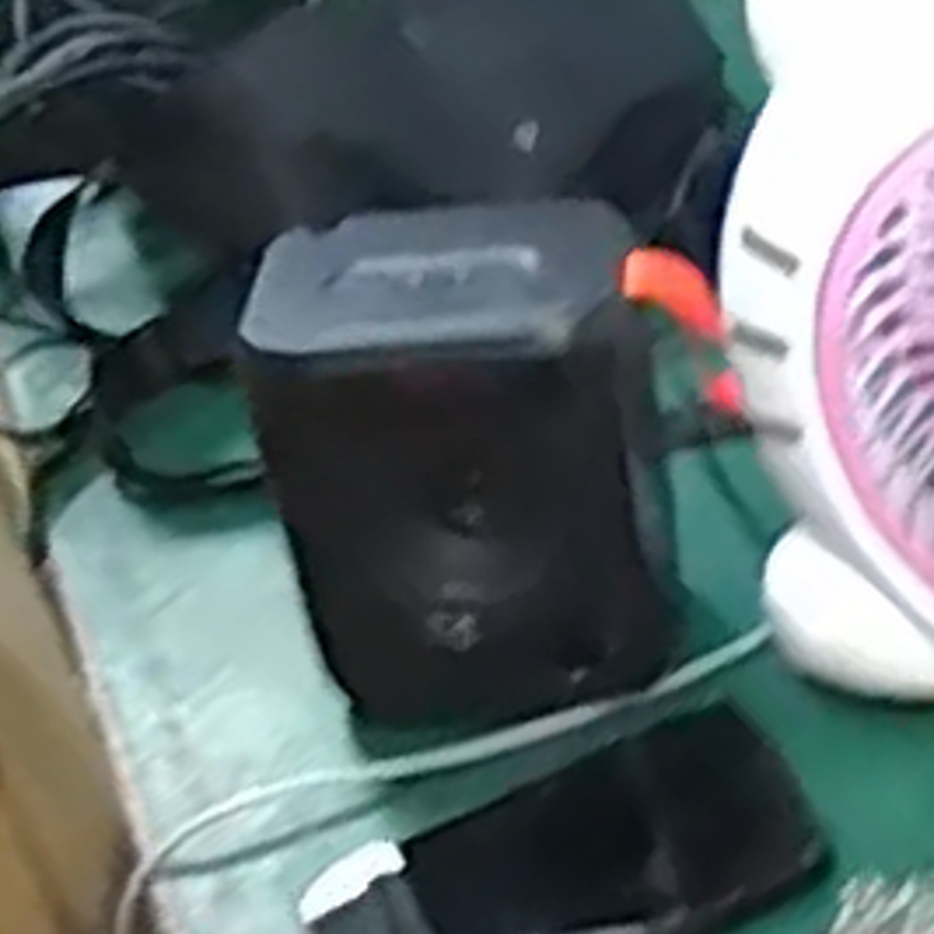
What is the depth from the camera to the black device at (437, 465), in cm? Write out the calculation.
Edge pixels: (420, 209), (502, 725)
Physical size across the view ≈ 15.9 cm
Size in pixels = √((502 − 420)² + (725 − 209)²) = 522 px
Focal length ≈ 2070 px
Distance = focal length × physical size / size in pixels = 2070 × 15.9 / 522 = 63.1 cm
